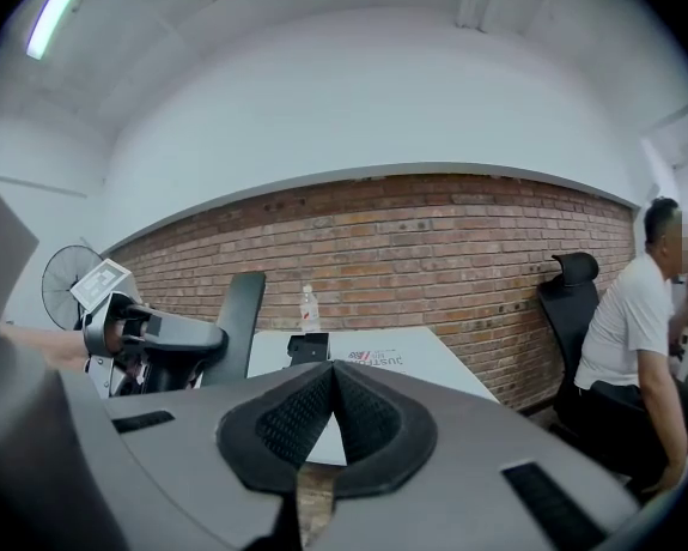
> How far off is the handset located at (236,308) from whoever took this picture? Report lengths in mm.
The handset located at (236,308) is at a depth of 175 millimeters.
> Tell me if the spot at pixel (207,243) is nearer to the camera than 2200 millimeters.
yes
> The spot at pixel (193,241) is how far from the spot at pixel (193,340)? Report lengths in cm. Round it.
The actual distance between the spot at pixel (193,340) and the spot at pixel (193,241) is close to 116 centimeters.
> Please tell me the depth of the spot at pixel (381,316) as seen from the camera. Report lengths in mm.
From the lens, the spot at pixel (381,316) is about 795 millimeters away.
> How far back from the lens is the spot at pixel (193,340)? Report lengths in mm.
The camera is separated from the spot at pixel (193,340) by 129 millimeters.
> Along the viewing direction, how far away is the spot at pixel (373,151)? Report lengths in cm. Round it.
The z-distance from the camera to the spot at pixel (373,151) is 64 centimeters.
